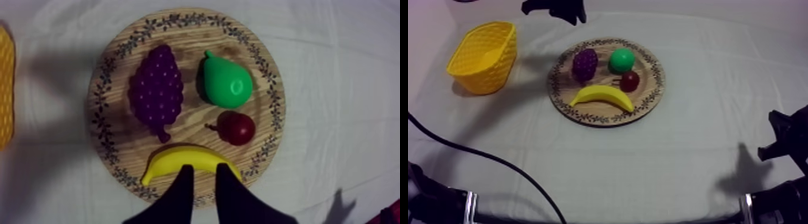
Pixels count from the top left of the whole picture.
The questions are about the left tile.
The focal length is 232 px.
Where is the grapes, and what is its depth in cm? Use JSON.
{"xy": [156, 90], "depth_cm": 30.8}
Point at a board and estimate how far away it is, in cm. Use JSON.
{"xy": [190, 128], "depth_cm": 36.7}
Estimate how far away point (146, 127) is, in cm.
35.1
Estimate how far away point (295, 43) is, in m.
0.419
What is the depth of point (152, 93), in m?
0.307
